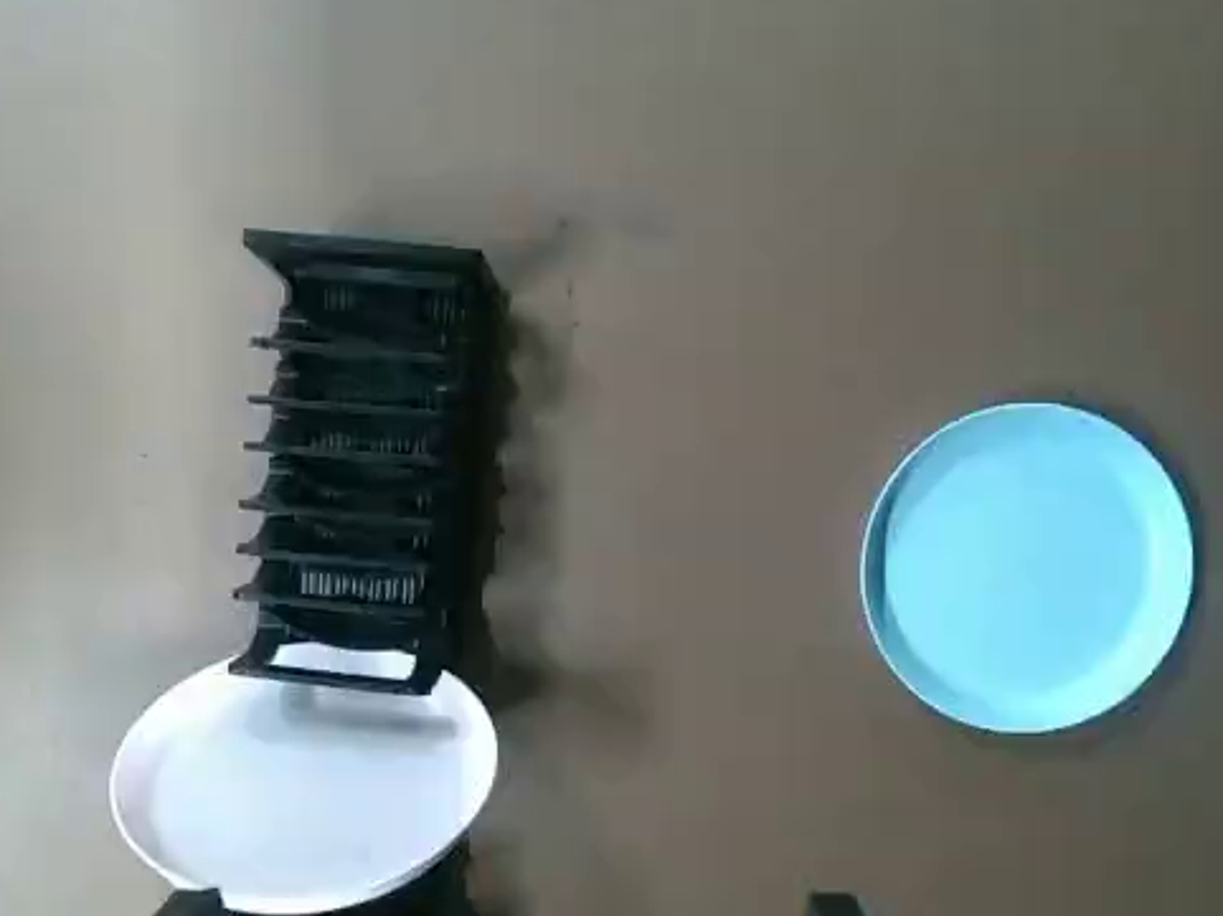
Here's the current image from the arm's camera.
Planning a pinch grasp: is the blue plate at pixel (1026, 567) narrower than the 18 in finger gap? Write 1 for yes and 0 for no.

1

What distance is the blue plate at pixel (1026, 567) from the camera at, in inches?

~22.0 in

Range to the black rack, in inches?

~20.9 in

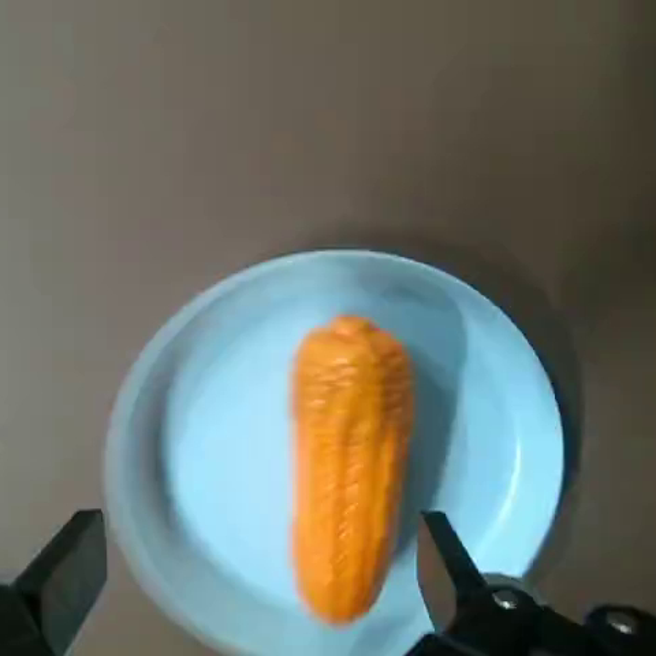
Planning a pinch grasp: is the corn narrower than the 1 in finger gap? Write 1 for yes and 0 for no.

0

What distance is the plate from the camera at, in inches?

~8.6 in

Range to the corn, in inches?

~7.0 in

